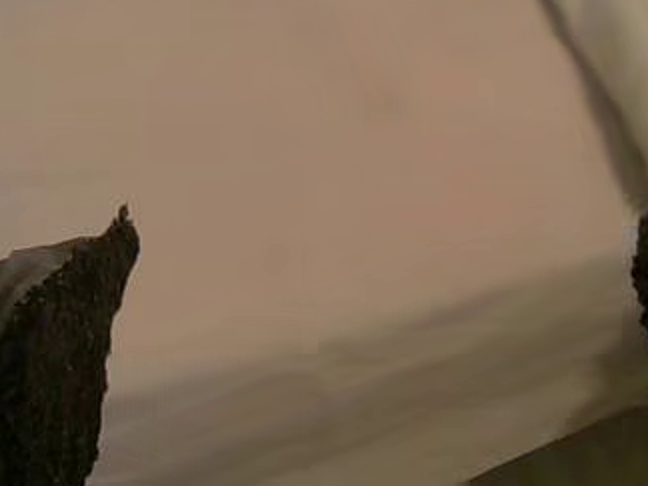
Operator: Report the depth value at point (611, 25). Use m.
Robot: It's 0.332 m away.
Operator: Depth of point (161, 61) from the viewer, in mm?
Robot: Roughly 359 mm.
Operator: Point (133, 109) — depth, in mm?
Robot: Maybe 350 mm.
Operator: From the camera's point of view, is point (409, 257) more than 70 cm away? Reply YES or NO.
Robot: NO
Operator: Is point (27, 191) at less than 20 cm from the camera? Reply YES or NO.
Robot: NO
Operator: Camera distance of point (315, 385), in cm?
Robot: It's roughly 31.9 cm from the lens.
